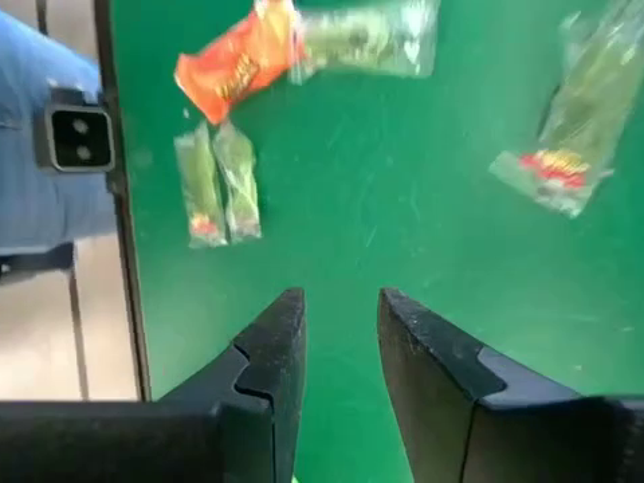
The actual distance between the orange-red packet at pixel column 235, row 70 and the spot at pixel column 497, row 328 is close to 18.6 cm.
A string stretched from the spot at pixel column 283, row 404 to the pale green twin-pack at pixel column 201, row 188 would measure 22.6 cm.
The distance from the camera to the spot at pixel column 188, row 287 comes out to 30.4 cm.
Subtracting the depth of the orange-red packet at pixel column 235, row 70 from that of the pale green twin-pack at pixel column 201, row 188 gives 4.0 cm.
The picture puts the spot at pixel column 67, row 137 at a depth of 29.0 cm.
